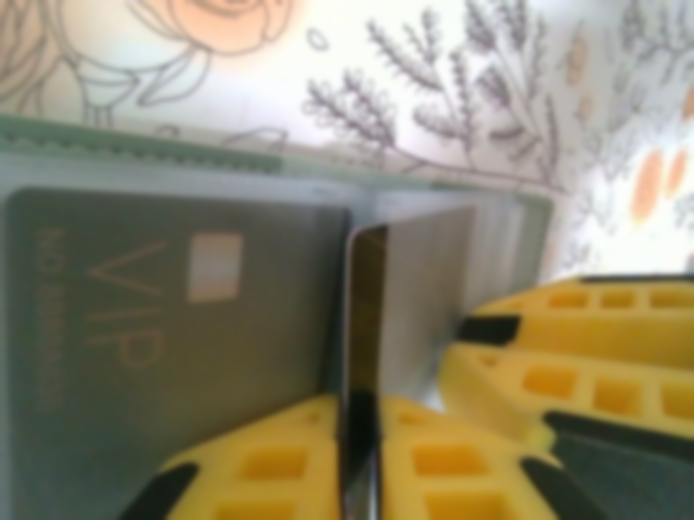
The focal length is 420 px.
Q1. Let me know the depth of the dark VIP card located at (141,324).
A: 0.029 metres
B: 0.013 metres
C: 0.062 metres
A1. C

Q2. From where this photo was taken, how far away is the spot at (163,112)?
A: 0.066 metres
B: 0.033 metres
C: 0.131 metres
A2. A

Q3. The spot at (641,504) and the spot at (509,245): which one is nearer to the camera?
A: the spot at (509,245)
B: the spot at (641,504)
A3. B

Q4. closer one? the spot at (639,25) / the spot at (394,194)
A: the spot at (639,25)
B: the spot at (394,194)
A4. B

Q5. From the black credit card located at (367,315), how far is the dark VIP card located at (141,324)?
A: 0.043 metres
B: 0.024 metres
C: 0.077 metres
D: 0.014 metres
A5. A

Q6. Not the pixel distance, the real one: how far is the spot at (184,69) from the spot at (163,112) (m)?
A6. 0.008 metres

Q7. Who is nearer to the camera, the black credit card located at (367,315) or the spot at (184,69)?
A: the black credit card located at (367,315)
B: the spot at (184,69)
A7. B

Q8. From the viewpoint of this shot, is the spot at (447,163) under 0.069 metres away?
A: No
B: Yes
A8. A

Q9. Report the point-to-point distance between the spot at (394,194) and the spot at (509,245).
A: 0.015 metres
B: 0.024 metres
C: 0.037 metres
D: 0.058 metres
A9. D

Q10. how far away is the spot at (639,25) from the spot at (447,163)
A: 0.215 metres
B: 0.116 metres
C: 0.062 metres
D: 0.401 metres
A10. B

